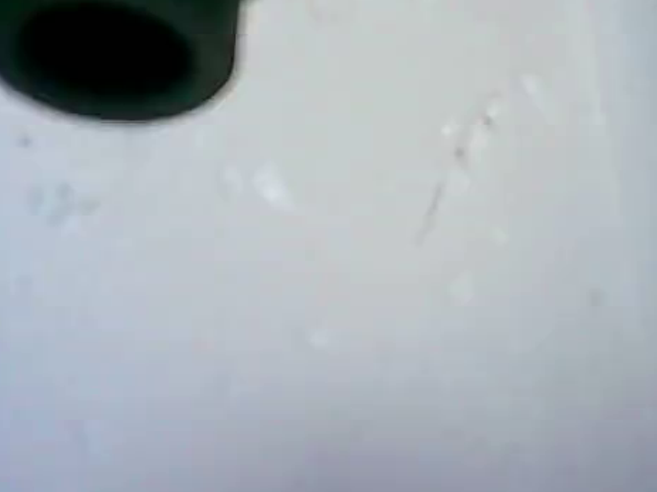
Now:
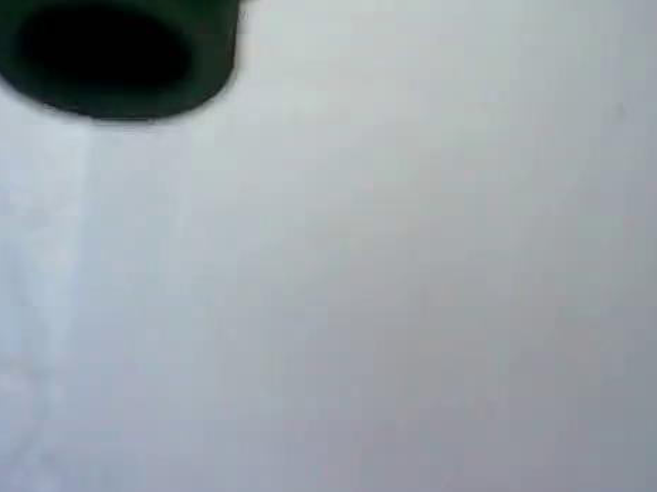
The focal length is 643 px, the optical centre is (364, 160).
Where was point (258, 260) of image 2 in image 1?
[83, 217]
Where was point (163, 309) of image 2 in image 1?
[12, 283]
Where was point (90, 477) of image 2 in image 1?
[12, 429]
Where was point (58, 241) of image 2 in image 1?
out of view
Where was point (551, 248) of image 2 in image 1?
[378, 133]
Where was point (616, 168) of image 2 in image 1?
[430, 29]
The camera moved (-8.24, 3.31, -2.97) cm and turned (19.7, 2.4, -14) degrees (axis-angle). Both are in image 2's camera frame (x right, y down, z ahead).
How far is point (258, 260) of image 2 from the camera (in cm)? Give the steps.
In image 1: (83, 217)
Lens distortion: small
Without the rotation = (83, 217) rotated by (-19.7, -2.4, 14) degrees = (-7, 374)
Parallax in x = -7 - 258 = -265 px
Pixels from centre = -7 - 364 = -371 px
Depth = (focal length · move right - pixels from centre · move ahead) / parallax = (643 · (-8.24) - (-371) · (-2.97)) / (-265) = (-5298.32 - 1101.87) / (-265) = -6400.19 / (-265) = 24.2 cm
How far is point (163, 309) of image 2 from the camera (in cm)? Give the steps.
In image 1: (12, 283)
Lens distortion: small
Without the rotation = (12, 283) rotated by (-19.7, -2.4, 14) degrees = (-118, 431)
Parallax in x = -118 - 163 = -281 px
Pixels from centre = -118 - 364 = -482 px
Depth = (focal length · move right - pixels from centre · move ahead) / parallax = (643 · (-8.24) - (-482) · (-2.97)) / (-281) = (-5298.32 - 1431.54) / (-281) = -6729.86 / (-281) = 23.9 cm
